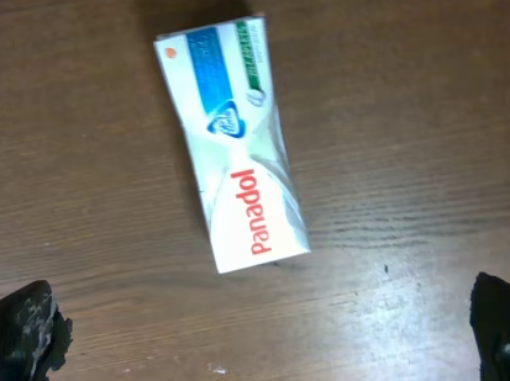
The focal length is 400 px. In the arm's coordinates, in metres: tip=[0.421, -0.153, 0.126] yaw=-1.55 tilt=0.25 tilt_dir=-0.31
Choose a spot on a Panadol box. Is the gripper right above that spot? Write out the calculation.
Panadol box: pixel (231, 179)
Going straight down, the gripper lands at: (231, 190)
Error right in the image: about 0.000 m
Error up in the image: about 0.006 m
Image right, in the arm's axes = (cos(yaw), sin(yaw)) = (cos(-1.55), sin(-1.55)) = (0.021, -1.000)
Image up, in the arm's axes = (-sin(yaw), cos(yaw)) = (1.000, 0.021)
Move = error right * image right + error up * image up = 0.000 * (0.021, -1.000) + 0.006 * (1.000, 0.021) = (0.006, 0.000) m
New position = tip + move = (0.421, -0.153) + (0.006, 0.000) = (0.427, -0.153) m
Length of the move = sqrt(0.006^2 + 0.000^2) = 0.006 m
Lined up (within 0.02 m)? 0.006 < 0.02, so yes
